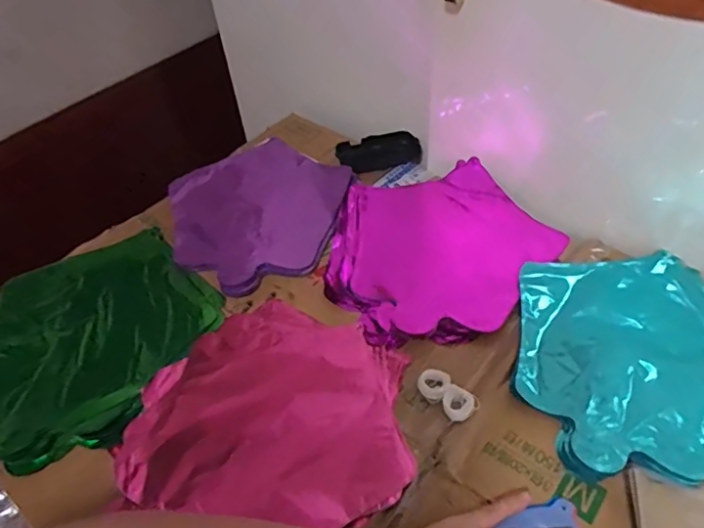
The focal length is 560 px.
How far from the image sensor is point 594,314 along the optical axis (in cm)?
55.1

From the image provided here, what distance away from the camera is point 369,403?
507 mm

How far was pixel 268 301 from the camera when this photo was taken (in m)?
0.60

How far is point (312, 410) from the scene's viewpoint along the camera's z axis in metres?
0.50

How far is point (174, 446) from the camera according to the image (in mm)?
486

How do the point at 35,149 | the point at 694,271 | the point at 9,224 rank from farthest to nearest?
the point at 9,224 → the point at 35,149 → the point at 694,271

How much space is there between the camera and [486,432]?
0.49 m

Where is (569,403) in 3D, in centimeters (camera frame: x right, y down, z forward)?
(19.2, 12.3, 49.1)

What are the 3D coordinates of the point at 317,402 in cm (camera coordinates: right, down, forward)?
(-3.2, 12.6, 50.9)

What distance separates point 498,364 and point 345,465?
0.568ft

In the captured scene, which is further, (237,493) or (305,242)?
(305,242)

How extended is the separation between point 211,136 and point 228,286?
2.018 feet

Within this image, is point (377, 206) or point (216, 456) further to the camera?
point (377, 206)

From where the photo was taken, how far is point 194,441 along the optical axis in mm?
487

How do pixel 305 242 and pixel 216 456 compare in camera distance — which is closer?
pixel 216 456

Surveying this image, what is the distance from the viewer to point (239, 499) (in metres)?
0.46

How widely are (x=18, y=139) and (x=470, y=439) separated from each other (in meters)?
0.86

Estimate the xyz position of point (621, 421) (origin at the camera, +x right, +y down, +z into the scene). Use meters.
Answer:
(0.230, 0.135, 0.475)

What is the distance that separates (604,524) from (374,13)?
0.95 metres

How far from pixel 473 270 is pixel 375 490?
0.25m

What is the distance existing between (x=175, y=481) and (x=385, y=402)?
19.1cm

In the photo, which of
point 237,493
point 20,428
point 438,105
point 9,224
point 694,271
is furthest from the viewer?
point 9,224

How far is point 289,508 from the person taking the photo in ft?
1.49
